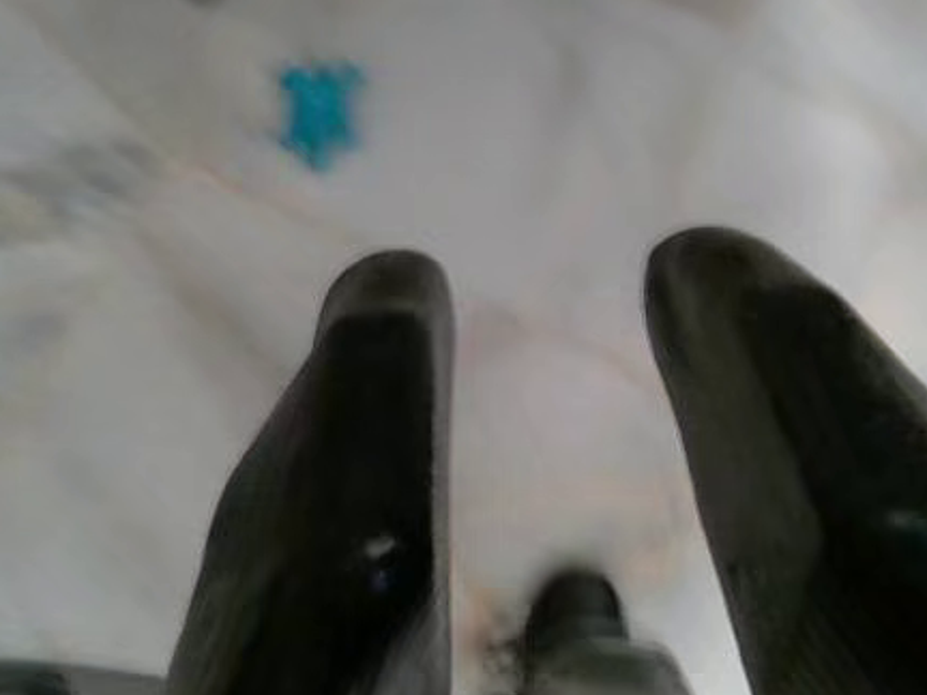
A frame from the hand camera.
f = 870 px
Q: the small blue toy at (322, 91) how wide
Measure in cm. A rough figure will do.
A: ~6 centimetres
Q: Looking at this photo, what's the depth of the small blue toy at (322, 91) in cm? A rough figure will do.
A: ~72 centimetres
